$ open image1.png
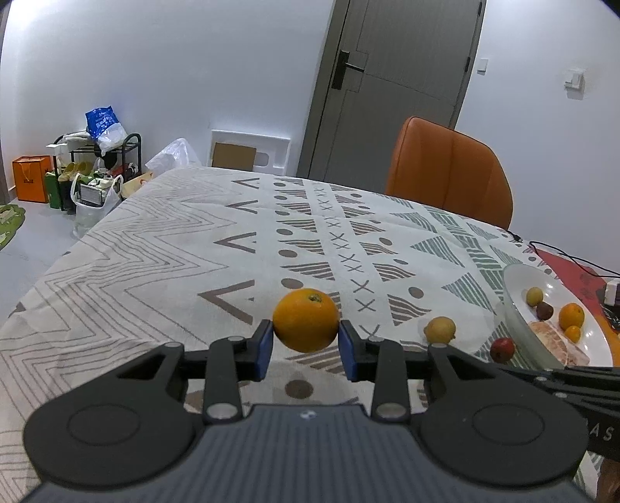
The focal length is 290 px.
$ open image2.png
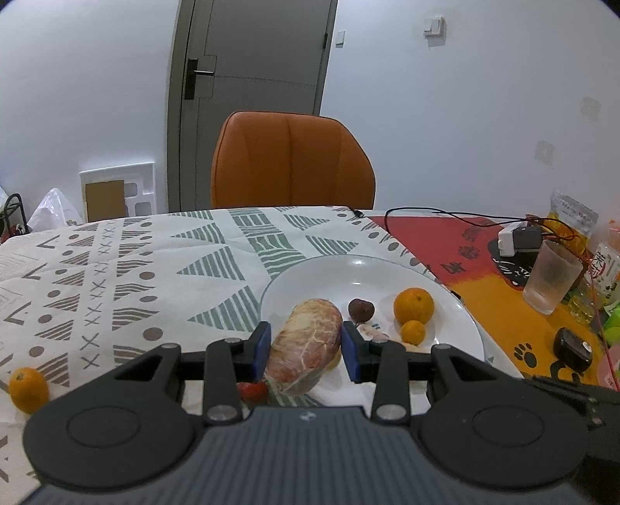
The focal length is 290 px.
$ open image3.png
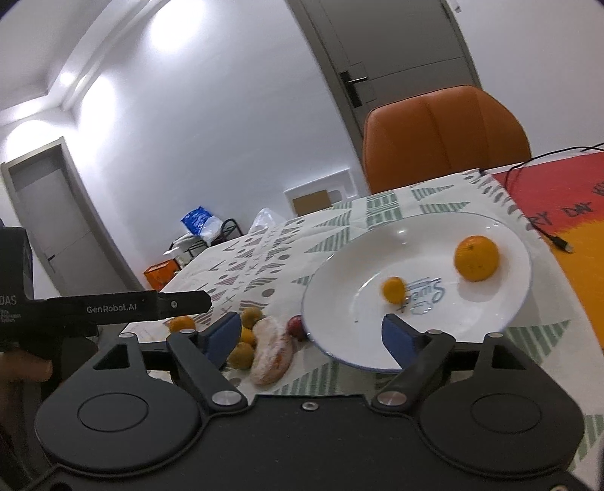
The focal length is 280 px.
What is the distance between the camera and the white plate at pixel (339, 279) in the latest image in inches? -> 11.4 in
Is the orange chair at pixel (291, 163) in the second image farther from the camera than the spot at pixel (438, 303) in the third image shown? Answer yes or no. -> Yes
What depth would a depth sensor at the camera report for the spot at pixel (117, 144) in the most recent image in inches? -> 76.3 in
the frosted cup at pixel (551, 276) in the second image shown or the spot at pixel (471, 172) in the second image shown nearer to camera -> The frosted cup at pixel (551, 276) in the second image shown
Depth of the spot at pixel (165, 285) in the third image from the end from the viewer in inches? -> 8.3 in
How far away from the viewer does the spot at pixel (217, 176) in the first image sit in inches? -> 16.5 in
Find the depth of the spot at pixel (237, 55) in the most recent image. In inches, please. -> 57.0 in
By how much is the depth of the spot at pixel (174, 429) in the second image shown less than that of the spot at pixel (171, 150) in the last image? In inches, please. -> 72.0 in
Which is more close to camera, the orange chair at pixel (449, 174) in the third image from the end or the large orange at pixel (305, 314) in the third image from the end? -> The large orange
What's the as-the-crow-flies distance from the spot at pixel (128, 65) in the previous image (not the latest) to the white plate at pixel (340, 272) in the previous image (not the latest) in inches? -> 61.5 in
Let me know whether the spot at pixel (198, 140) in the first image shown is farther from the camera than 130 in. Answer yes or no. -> No
